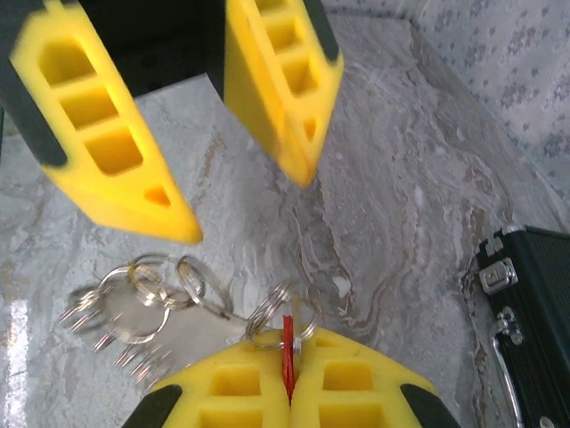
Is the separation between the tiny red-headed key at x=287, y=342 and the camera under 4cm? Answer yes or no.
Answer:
no
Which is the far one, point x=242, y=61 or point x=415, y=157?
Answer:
point x=415, y=157
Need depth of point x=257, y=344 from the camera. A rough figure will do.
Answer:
8cm
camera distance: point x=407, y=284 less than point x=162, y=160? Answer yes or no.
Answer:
no
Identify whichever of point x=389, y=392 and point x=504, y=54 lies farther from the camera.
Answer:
point x=504, y=54
